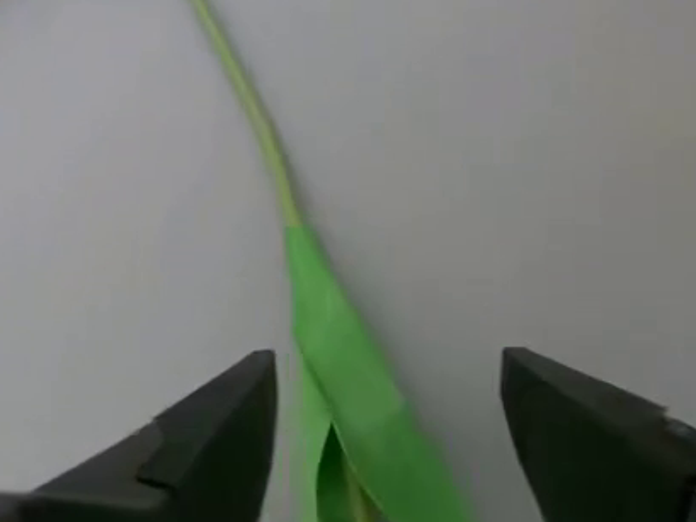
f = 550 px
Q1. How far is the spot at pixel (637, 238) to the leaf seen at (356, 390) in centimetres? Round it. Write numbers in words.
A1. eight centimetres

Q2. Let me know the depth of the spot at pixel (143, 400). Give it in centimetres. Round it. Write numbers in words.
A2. fifteen centimetres

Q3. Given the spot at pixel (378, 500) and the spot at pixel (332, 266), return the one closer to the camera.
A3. the spot at pixel (378, 500)

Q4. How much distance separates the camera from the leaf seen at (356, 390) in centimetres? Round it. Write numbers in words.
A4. thirteen centimetres

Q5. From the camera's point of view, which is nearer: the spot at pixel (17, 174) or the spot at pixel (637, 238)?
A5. the spot at pixel (637, 238)

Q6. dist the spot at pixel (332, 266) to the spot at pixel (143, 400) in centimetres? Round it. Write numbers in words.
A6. six centimetres

